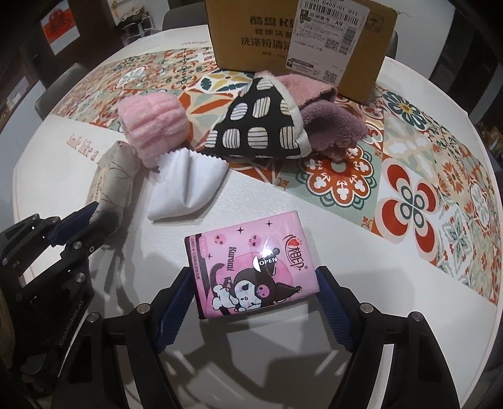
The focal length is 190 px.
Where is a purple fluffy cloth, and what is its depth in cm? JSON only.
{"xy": [333, 125], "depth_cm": 12.7}
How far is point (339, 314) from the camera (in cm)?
7.5
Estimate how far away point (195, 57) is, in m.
0.28
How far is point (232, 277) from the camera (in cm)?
10.1
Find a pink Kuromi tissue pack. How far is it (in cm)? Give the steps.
Position in the image: (251, 268)
Edges: (241, 223), (261, 308)
Size in the image = sqrt((261 - 241)**2 + (308 - 223)**2) = 87 px
Real size ~ 4.9 cm
Depth = focal length * real size / size in the image = 190 * 4.9 / 87 = 10.7 cm
